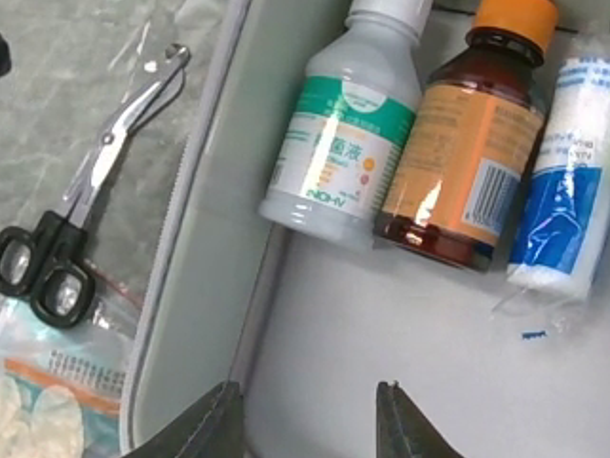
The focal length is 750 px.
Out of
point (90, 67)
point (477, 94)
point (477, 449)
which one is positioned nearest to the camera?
point (477, 94)

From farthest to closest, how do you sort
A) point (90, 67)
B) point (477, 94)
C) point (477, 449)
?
point (90, 67)
point (477, 449)
point (477, 94)

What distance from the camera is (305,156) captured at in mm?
274

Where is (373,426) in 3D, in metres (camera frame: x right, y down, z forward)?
(0.028, 0.080, 0.294)

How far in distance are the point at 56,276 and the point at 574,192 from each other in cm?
24.0

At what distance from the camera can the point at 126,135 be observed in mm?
363

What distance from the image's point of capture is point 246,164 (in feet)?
0.90

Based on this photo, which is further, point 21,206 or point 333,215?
point 21,206

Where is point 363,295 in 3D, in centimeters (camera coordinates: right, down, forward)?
(2.4, 2.7, 30.3)

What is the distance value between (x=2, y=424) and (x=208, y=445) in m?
0.29

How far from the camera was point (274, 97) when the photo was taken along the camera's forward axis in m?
0.28

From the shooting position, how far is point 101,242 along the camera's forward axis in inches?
14.18

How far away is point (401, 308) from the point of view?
29.7 cm

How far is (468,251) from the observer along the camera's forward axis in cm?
25.8

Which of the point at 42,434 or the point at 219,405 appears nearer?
the point at 219,405

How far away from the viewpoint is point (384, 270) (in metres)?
0.30

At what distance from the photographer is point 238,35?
25.5 centimetres

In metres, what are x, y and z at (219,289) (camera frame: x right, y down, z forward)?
(-0.032, 0.023, 0.279)

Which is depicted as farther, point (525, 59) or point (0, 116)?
point (0, 116)

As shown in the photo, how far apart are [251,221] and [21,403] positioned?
15.8cm

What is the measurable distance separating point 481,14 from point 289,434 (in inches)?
7.06

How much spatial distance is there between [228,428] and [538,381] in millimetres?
179

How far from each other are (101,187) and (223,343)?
115mm
